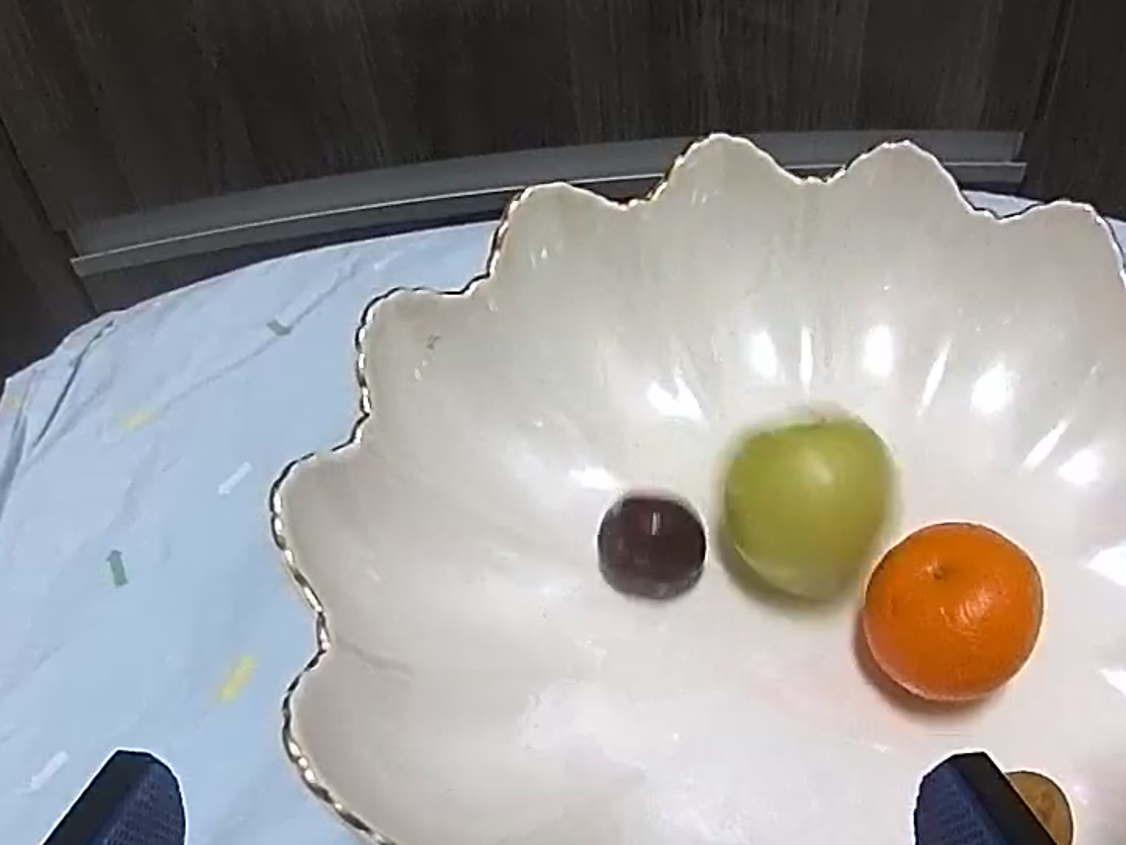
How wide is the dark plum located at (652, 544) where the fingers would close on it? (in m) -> I'd say 0.030 meters.
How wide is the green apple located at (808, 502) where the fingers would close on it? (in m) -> I'd say 0.045 meters.
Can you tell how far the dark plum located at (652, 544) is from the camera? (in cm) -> Roughly 26.2 centimeters.
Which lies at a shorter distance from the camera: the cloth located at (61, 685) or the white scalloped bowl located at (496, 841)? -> The white scalloped bowl.
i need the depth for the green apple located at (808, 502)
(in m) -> Approximately 0.236 meters.
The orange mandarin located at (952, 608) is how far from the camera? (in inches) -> Estimated at 8.7 inches.
